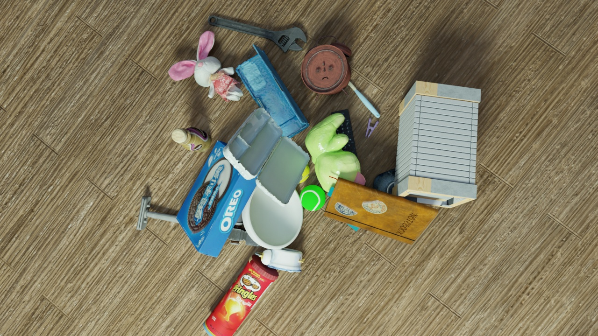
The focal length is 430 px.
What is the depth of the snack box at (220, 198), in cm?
104.5
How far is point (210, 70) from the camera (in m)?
1.06
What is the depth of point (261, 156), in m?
0.96
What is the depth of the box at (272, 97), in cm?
106.9
